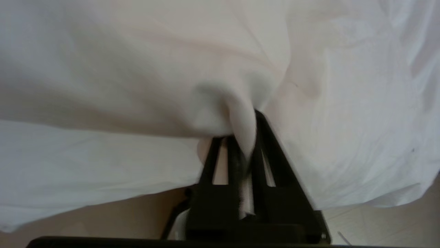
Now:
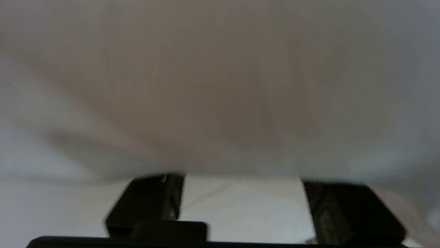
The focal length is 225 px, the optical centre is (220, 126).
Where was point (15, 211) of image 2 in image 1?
out of view
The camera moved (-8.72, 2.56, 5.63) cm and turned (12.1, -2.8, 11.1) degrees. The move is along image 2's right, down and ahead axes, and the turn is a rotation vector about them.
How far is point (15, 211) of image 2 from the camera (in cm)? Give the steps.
Same point in image 1: out of view, so can't triangulate
Estimated depth ≈ 15.6 cm
